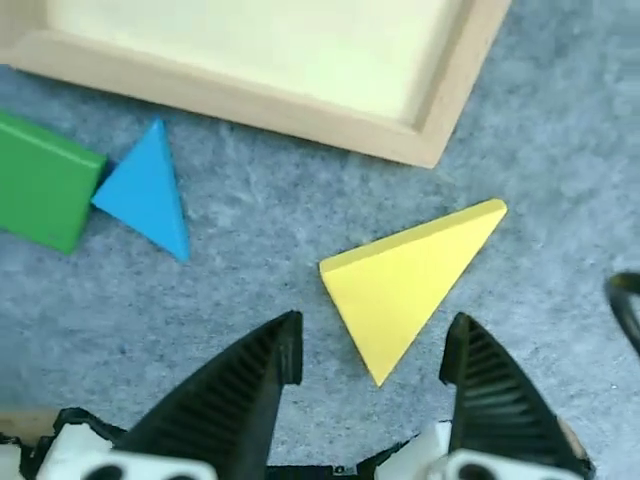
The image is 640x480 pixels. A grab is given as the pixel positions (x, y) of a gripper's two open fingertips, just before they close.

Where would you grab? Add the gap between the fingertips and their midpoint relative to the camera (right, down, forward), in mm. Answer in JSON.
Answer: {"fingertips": [[281, 243], [464, 313]], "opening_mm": 83, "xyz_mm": [18, 16, 172]}

